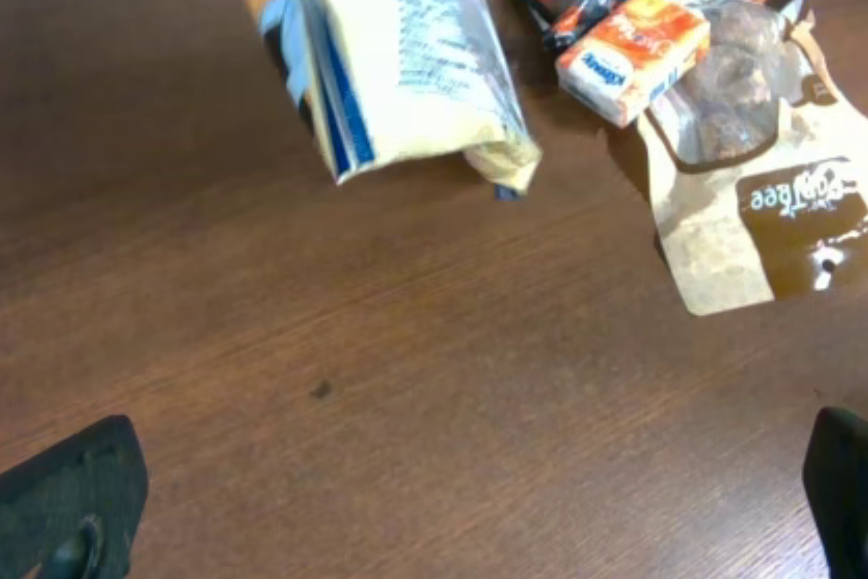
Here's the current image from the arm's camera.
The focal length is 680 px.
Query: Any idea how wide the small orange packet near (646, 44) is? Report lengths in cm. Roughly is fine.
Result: Approx. 5 cm
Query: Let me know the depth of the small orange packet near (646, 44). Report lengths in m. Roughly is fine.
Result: Approx. 0.38 m
